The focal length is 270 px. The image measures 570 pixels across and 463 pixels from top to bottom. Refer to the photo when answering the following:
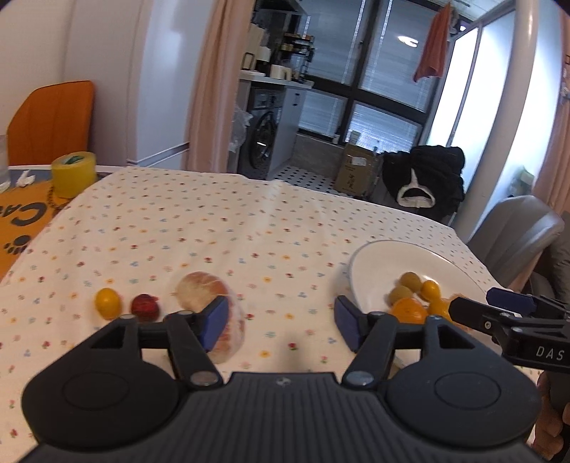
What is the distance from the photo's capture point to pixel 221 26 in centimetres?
81.4

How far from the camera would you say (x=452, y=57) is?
1.565m

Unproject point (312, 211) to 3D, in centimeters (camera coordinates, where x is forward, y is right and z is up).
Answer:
(41.3, 4.7, 4.3)

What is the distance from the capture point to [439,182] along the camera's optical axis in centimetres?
102.7

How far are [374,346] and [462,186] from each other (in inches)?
50.04

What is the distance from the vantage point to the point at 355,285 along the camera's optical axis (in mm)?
236

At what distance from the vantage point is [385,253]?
0.994 ft

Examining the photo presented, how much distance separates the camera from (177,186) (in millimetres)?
394

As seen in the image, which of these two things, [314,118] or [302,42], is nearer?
[302,42]

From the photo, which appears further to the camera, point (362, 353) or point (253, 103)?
point (253, 103)

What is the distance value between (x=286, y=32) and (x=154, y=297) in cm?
287.4

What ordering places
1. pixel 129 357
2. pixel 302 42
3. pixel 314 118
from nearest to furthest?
1. pixel 129 357
2. pixel 302 42
3. pixel 314 118

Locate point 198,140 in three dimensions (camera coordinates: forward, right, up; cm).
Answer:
(107.6, -37.1, 43.1)

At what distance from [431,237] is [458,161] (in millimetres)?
914

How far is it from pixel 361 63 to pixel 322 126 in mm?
819

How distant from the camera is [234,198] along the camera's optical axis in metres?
0.399

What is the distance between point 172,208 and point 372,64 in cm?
266.0

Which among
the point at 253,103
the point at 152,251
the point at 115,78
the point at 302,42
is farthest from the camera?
the point at 302,42

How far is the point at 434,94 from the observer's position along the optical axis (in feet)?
6.633

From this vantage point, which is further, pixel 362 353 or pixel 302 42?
pixel 302 42

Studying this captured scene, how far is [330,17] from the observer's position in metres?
2.026

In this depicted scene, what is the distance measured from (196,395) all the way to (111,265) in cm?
23.5

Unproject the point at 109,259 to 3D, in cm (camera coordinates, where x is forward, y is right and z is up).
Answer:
(23.4, -18.1, -2.2)
